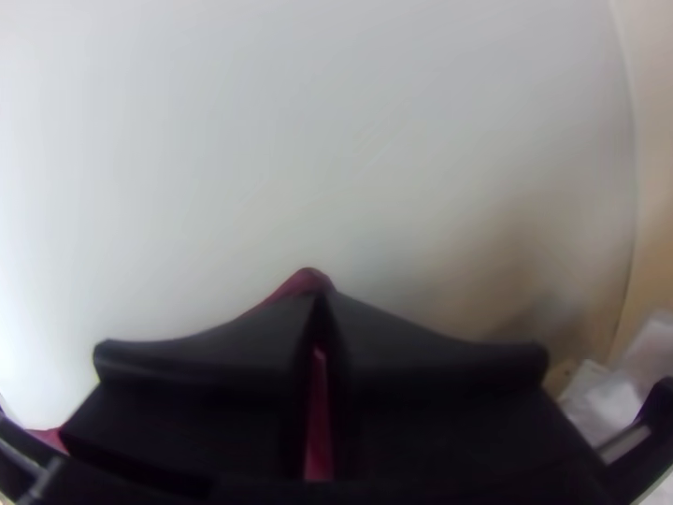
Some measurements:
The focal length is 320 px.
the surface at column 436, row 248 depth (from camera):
38.4 cm
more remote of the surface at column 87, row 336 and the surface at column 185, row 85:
The surface at column 87, row 336
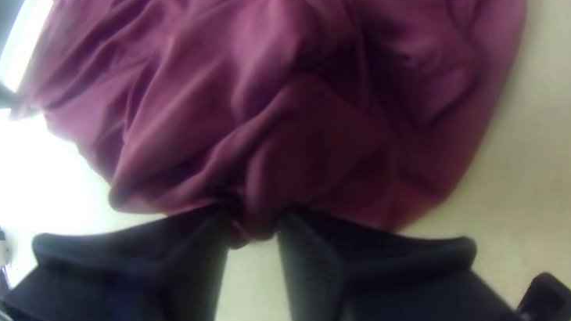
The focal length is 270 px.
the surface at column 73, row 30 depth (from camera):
21.5 cm
